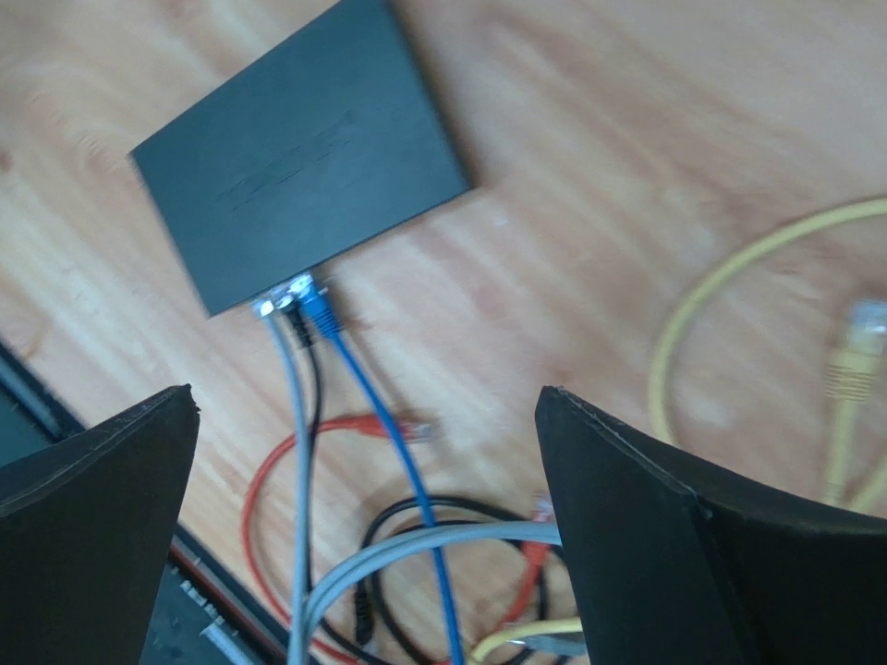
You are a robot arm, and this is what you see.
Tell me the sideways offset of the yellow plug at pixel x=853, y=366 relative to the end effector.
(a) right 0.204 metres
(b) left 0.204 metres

(a) right 0.204 metres

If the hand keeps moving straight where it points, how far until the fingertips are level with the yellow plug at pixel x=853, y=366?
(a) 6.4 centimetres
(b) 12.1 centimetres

(a) 6.4 centimetres

